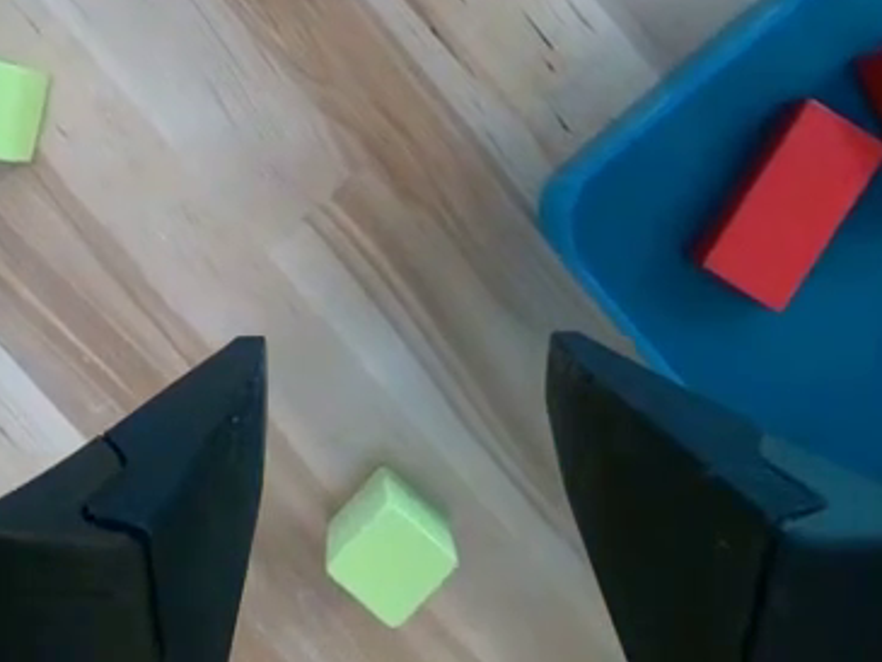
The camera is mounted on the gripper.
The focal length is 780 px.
[request] After the yellow-green cube near [392, 556] and the deep red block near [769, 237] trade places, the yellow-green cube near [392, 556] ends up on which side of where it started in the image, right or left?
[reply] Right.
[request] If a sheet slid horizontally across the camera's lens and covered the yellow-green cube near [392, 556] before the deep red block near [769, 237], which side did it come in from, left or right?
[reply] Left.
